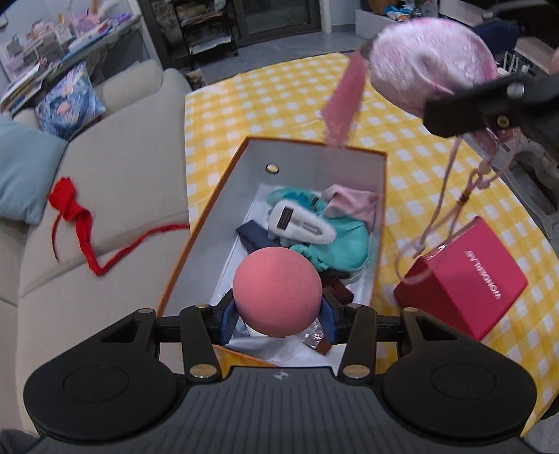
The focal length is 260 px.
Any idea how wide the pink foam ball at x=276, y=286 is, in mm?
About 45 millimeters.
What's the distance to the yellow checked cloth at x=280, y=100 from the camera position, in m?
About 0.640 meters.
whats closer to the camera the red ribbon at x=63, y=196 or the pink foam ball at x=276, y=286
The pink foam ball.
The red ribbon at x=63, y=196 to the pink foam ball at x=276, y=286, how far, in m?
About 0.699 meters.
